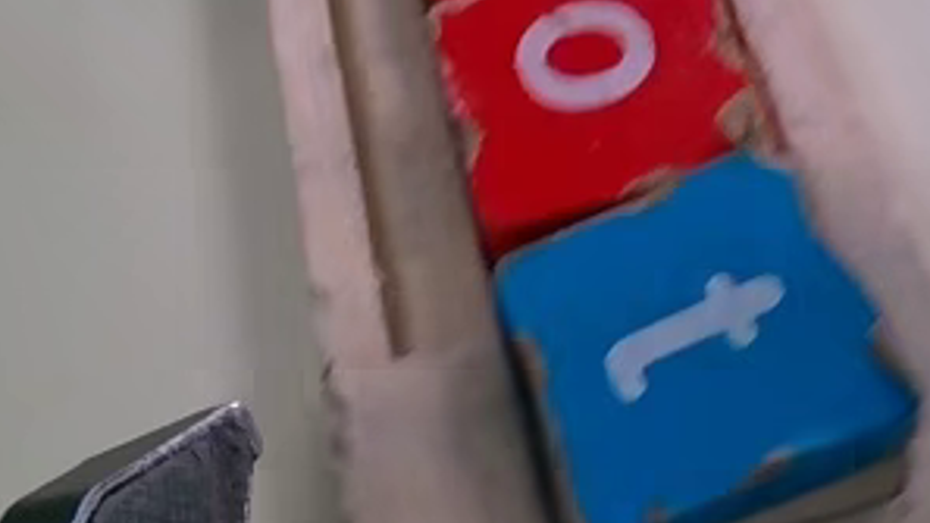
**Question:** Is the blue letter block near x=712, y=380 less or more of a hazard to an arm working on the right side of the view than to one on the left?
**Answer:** more

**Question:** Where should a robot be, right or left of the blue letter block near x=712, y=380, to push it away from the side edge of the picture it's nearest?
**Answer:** right

